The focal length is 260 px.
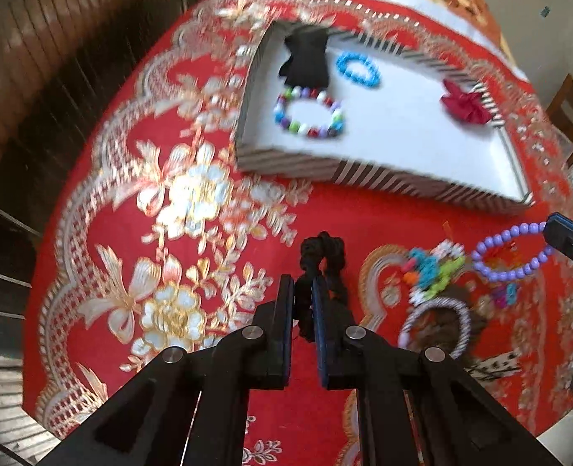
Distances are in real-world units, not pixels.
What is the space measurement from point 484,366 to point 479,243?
0.404 ft

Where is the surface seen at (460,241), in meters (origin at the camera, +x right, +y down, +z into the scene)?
(0.165, 0.010, 0.206)

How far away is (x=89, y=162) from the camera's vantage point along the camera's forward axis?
19.5 cm

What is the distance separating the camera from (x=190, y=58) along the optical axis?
25.3 centimetres

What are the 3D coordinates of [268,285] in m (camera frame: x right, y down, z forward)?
(-0.013, 0.037, 0.179)

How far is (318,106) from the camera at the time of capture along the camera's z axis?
0.236m

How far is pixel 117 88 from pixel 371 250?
343 millimetres

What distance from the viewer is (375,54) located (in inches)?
10.86

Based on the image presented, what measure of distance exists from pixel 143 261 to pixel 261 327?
136 mm

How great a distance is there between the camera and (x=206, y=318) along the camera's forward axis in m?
0.167

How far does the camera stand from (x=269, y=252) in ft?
0.613

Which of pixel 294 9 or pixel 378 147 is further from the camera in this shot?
pixel 294 9

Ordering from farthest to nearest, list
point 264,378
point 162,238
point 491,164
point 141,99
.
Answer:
point 491,164 > point 141,99 > point 162,238 > point 264,378

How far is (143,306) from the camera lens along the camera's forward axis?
6.46 inches

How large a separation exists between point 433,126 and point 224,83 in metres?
0.245

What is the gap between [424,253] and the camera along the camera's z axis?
0.188 m

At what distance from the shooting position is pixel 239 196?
19.8cm

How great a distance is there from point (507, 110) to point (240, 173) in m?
0.506

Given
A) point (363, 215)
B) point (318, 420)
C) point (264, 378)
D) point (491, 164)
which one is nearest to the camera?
point (264, 378)

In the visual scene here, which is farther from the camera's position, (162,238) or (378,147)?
(378,147)

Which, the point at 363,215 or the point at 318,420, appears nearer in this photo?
the point at 318,420

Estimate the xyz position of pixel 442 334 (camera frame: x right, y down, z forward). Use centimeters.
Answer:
(12.0, 8.0, 16.3)

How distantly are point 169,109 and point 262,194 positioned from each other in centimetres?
14.1
